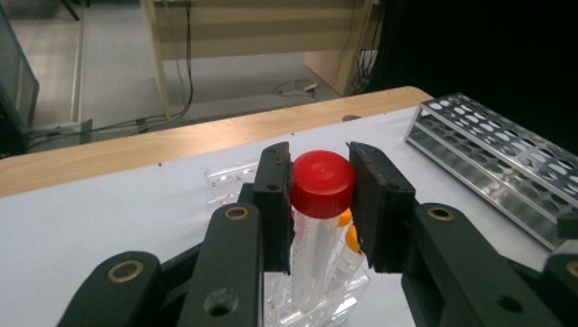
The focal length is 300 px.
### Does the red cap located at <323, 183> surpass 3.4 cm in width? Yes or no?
no

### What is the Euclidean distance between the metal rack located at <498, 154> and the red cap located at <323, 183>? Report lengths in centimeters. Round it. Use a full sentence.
The metal rack located at <498, 154> and the red cap located at <323, 183> sit about 37 cm from each other.

